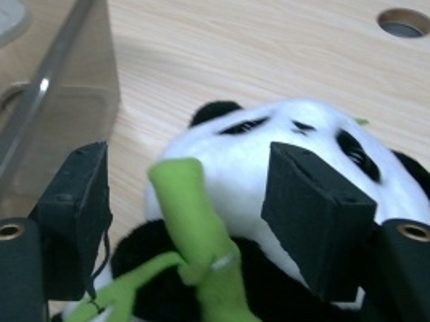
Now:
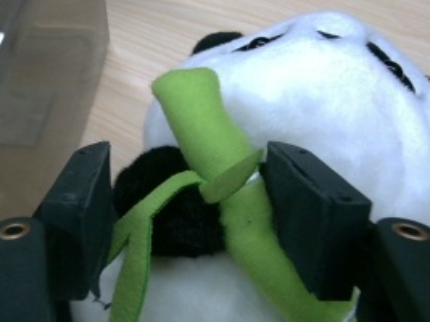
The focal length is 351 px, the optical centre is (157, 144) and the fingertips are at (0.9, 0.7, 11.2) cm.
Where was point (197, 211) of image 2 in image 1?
[176, 289]
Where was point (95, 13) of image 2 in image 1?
[108, 74]
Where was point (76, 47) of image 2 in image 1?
[91, 105]
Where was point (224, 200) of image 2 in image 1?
[199, 282]
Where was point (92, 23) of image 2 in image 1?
[106, 83]
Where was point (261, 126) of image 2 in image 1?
[240, 209]
